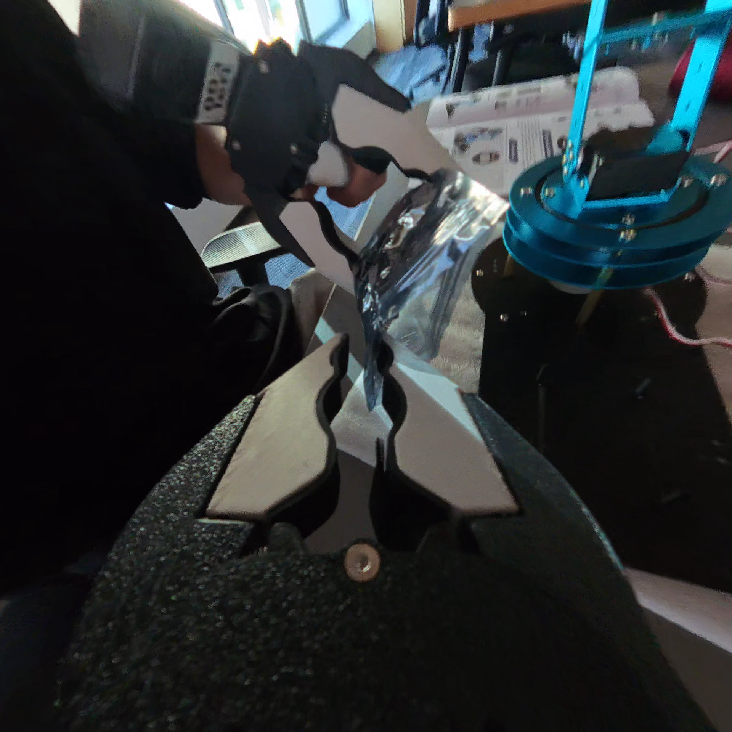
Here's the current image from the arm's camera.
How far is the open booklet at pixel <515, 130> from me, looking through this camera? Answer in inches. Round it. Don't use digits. seventeen inches
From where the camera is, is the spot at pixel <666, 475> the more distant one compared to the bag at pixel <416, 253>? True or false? true
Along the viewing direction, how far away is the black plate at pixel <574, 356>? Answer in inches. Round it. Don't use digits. eight inches
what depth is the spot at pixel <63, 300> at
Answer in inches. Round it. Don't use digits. nine inches
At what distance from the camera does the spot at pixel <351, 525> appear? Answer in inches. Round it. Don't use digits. seven inches
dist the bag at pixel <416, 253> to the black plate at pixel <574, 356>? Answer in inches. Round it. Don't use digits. six inches
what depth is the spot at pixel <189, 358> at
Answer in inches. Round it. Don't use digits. thirteen inches
